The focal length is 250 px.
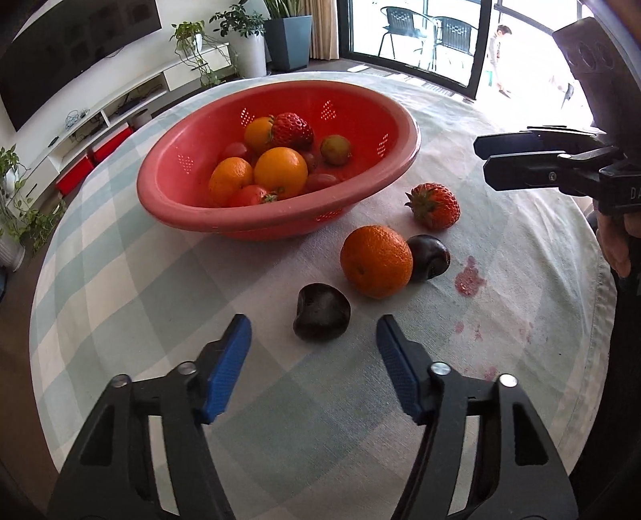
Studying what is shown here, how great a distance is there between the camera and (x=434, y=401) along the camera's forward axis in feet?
0.202

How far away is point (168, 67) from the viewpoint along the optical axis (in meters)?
1.349

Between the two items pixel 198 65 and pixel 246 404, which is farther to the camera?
pixel 198 65

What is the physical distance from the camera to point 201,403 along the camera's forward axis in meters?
0.061

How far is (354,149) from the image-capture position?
0.206 m

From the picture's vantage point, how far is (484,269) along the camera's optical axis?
148mm

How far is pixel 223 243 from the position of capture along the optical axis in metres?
0.174

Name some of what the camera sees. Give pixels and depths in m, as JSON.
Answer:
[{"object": "red colander bowl", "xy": [401, 156], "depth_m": 0.120}, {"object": "strawberry", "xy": [435, 205], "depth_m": 0.150}, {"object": "red juice stain", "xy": [470, 276], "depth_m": 0.146}, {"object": "dark plum", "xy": [321, 312], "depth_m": 0.118}]

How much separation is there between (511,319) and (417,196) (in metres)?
0.111

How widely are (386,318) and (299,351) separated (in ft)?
0.174

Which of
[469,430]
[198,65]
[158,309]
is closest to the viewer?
[469,430]

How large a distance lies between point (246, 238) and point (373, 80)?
41.0cm

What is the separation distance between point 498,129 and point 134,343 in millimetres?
506

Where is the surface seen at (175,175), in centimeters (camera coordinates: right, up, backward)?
(-11.2, 6.7, -17.1)

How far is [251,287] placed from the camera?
15.3cm

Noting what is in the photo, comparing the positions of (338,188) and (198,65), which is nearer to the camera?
(338,188)

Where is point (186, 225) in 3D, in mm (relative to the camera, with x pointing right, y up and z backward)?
(-59, 15, -104)

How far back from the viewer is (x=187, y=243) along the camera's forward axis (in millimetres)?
176
